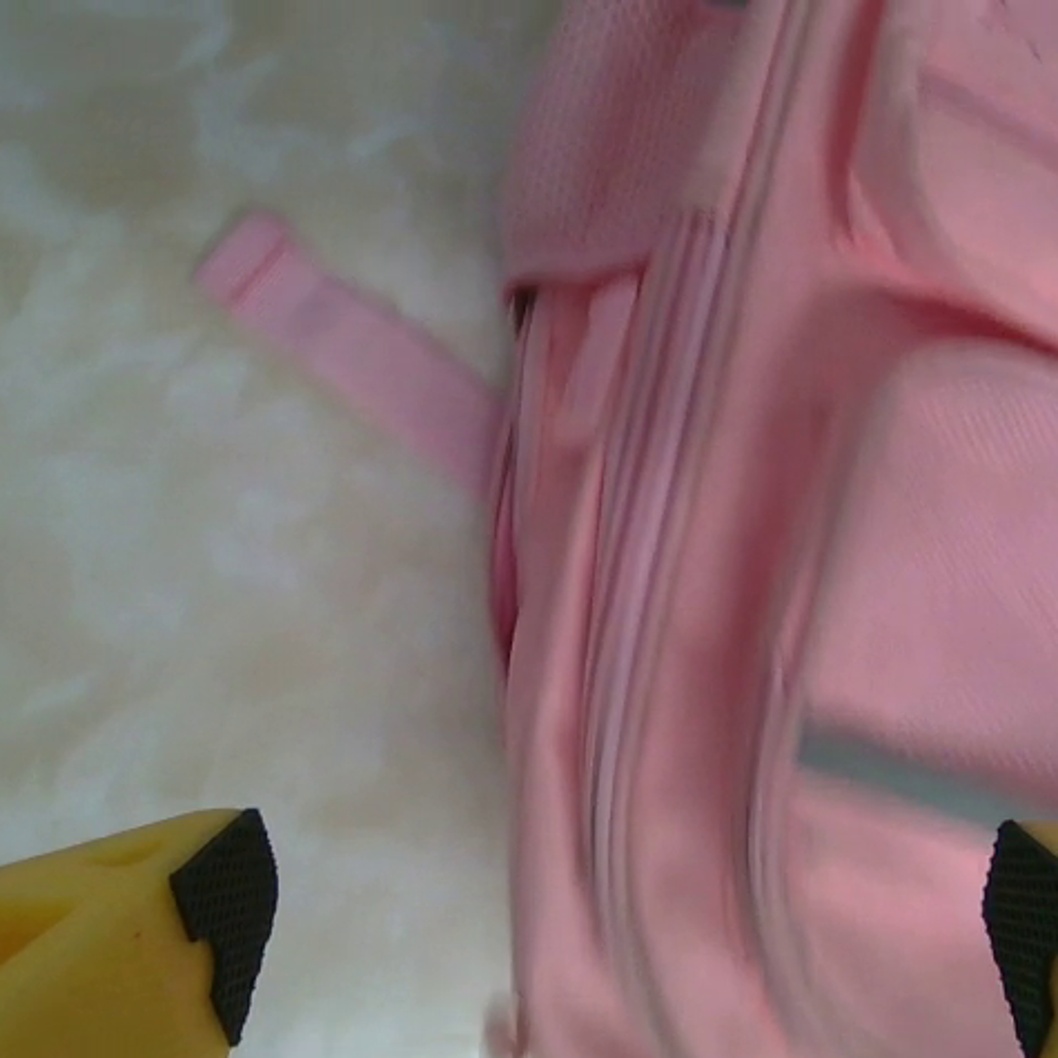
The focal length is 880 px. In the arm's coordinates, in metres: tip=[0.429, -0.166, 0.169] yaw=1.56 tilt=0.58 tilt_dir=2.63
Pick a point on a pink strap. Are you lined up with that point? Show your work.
Pink strap: pixel (388, 368)
Going straight down, the gripper lands at: (503, 732)
Offset right in the picture ≈ -0.022 m
Offset up in the picture ≈ 0.088 m
Picture right, in the arm's axes = (cos(yaw), sin(yaw)) = (cos(1.56), sin(1.56)) = (0.011, 1.000)
Picture up, in the arm's axes = (-sin(yaw), cos(yaw)) = (-1.000, 0.011)
Move = offset right × picture right + offset up × picture up = -0.022 × (0.011, 1.000) + 0.088 × (-1.000, 0.011) = (-0.088, -0.021) m
New position = tip + move = (0.429, -0.166) + (-0.088, -0.021) = (0.341, -0.187) m
Length of the move = √((-0.088)² + (-0.021)²) = 0.090 m
Lined up (within 0.02 m)? 0.090 ≥ 0.02, so no
